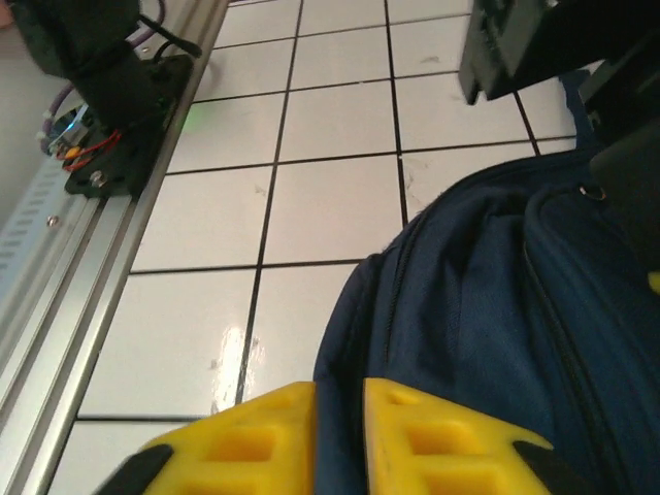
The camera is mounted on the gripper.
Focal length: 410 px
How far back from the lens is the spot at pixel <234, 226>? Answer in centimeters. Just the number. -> 30.3
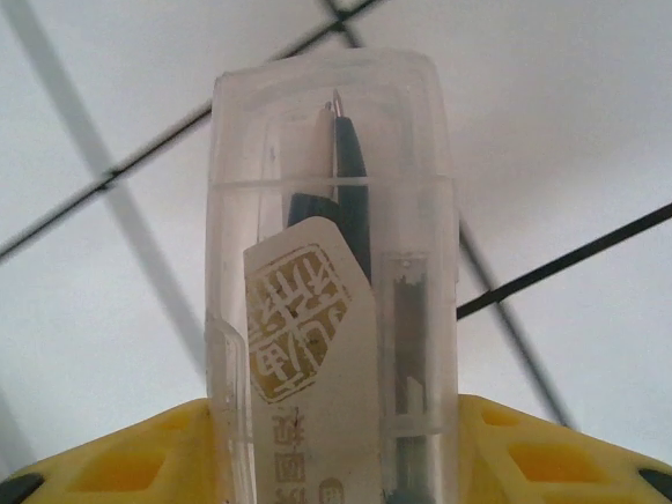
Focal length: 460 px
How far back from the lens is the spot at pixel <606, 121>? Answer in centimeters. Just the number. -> 13.4
